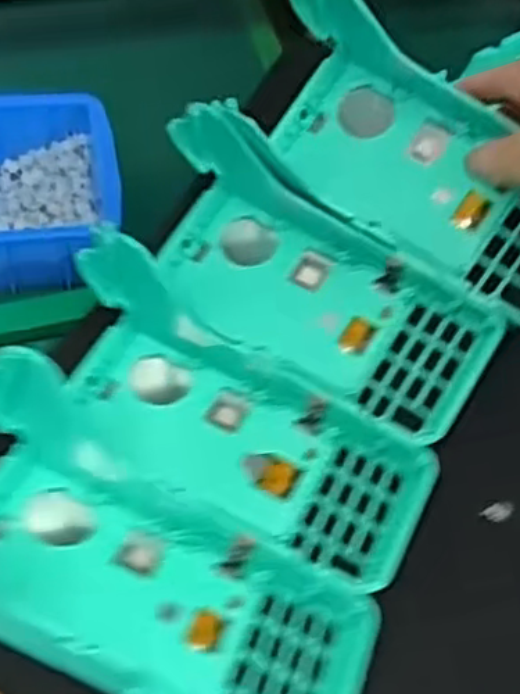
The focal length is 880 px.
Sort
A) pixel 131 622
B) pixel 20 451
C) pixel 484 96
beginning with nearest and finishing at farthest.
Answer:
pixel 131 622 → pixel 20 451 → pixel 484 96

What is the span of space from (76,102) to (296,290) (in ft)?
0.58

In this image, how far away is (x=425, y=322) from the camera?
1.354ft

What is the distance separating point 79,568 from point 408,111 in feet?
0.87

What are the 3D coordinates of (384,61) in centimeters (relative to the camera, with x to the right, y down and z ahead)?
(5.9, -13.5, 44.0)

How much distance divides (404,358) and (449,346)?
0.069 feet

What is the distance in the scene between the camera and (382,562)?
34.4cm

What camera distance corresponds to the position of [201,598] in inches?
12.70

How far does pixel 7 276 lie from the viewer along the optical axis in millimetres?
465

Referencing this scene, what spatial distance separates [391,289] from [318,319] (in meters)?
0.04

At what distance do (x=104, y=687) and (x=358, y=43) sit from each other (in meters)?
0.32

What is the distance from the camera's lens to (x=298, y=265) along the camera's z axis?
0.42 meters

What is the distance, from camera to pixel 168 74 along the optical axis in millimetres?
682

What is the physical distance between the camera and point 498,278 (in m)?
0.41

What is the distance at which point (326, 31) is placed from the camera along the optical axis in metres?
0.43

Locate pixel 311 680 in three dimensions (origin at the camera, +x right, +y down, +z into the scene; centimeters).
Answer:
(1.9, 12.2, 31.5)

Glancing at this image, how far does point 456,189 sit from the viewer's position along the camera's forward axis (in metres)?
0.42

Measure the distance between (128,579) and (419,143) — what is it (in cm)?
24.8

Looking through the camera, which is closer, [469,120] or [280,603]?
[280,603]

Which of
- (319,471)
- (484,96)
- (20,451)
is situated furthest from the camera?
(484,96)

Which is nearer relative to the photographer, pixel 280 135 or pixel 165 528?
pixel 165 528

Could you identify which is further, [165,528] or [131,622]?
[165,528]

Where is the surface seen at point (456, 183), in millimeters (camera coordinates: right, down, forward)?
(91, -75, 426)
